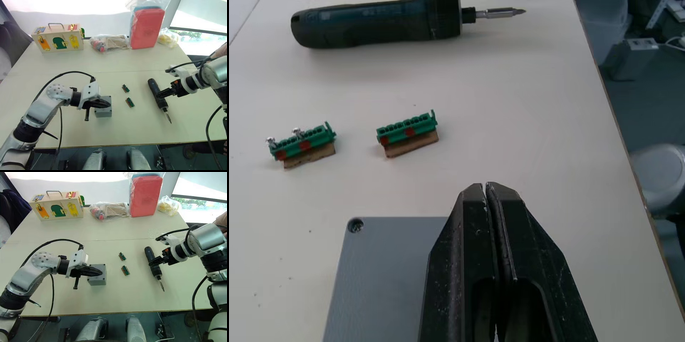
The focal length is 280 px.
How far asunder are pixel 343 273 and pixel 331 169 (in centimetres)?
12.0

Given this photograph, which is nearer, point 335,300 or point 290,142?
point 335,300

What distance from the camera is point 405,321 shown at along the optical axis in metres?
0.11

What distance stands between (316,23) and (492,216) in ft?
0.91

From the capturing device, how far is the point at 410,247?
0.423 ft

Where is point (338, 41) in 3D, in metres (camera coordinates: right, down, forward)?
(-0.118, -0.128, 0.276)

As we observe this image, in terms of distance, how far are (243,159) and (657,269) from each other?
322mm

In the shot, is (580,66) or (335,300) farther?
(580,66)

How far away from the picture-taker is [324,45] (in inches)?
10.97

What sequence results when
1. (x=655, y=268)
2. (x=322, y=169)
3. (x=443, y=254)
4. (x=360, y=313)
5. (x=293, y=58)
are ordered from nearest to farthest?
1. (x=443, y=254)
2. (x=360, y=313)
3. (x=655, y=268)
4. (x=322, y=169)
5. (x=293, y=58)

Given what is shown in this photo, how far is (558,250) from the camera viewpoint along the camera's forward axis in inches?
2.54

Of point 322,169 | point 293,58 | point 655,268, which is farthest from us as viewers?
point 293,58

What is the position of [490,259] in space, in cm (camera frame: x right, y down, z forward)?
(0.7, 1.9, 6.0)

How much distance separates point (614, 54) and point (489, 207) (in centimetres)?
130.7

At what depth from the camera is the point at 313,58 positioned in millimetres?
302

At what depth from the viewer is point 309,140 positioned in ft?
0.72

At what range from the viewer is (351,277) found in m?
0.12

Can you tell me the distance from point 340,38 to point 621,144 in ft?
0.90

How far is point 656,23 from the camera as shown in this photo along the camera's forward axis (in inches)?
49.47

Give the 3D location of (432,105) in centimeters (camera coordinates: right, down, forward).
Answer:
(-2.2, -5.7, 25.1)

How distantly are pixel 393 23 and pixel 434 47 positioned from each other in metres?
0.05

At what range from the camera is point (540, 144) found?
22.2 centimetres

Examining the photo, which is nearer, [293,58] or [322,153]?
[322,153]
